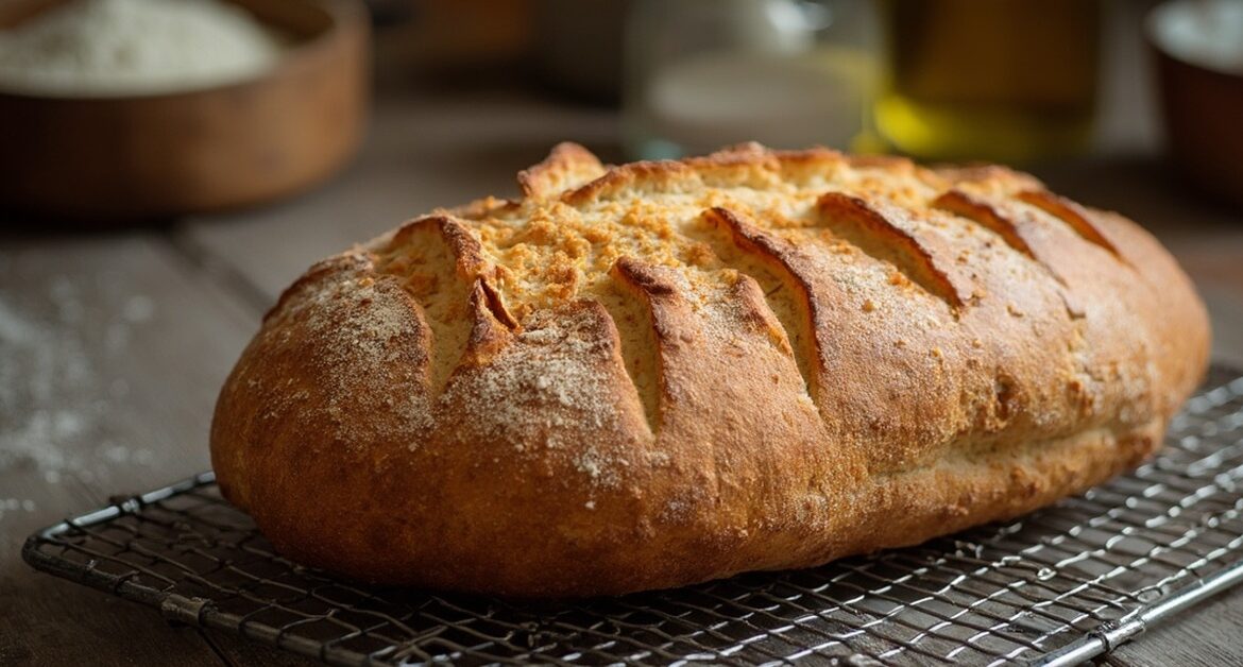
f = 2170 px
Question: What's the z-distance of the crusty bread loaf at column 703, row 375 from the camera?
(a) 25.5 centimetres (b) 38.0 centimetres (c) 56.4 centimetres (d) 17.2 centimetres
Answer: c

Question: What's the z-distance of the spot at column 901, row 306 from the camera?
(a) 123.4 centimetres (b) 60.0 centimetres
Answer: b

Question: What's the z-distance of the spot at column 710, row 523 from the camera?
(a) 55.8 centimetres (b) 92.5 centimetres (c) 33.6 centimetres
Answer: a

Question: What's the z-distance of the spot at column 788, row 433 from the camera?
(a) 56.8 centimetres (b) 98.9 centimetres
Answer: a

